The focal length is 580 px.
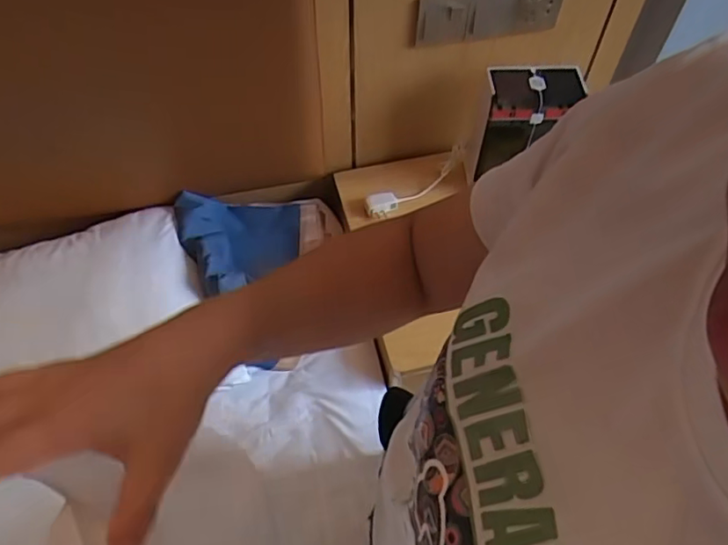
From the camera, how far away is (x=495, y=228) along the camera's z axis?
34.0 centimetres

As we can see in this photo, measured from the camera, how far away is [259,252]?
3.539 ft

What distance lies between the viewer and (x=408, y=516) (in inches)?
13.92

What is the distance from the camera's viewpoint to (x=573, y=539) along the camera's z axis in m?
0.238

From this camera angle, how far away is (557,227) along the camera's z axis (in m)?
0.299

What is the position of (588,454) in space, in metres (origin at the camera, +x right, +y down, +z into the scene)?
(0.094, 0.076, 0.242)

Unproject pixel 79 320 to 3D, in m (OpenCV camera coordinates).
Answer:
(-0.427, 0.072, 0.874)

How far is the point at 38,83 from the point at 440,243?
743 mm

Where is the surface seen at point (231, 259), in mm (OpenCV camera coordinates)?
(-229, -22, 1007)

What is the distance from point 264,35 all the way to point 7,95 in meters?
0.420

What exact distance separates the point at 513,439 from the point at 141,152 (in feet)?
3.226

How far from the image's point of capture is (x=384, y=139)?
3.512 feet

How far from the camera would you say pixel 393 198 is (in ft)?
3.490

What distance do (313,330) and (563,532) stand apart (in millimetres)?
210

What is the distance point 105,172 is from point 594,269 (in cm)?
106.0

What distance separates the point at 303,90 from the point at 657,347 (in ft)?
2.934

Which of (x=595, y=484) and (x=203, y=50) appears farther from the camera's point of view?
(x=203, y=50)

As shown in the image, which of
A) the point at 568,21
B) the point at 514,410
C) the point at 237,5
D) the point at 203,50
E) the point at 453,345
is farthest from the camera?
the point at 568,21

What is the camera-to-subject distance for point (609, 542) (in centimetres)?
22.5

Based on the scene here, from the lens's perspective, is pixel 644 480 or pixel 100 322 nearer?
pixel 644 480

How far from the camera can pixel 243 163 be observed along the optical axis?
3.847 ft

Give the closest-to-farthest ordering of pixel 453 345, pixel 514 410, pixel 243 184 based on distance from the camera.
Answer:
pixel 514 410 < pixel 453 345 < pixel 243 184

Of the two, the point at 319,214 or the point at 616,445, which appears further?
the point at 319,214
